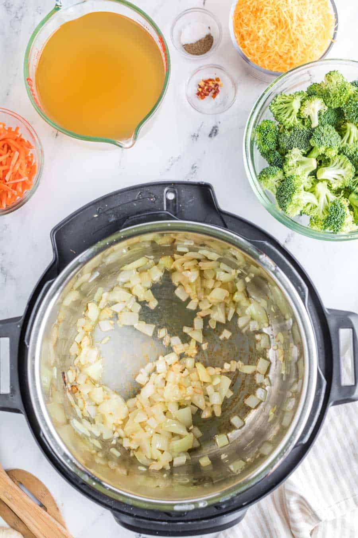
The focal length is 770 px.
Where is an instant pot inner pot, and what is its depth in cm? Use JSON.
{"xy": [147, 350], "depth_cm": 75.6}
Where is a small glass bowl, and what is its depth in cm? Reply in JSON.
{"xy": [201, 18], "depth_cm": 76.7}
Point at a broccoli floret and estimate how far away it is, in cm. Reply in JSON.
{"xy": [293, 197], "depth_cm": 67.2}
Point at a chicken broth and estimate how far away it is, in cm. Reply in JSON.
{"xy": [100, 75], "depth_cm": 72.4}
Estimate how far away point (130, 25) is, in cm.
73.4
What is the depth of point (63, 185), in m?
0.757
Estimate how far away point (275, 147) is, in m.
0.697
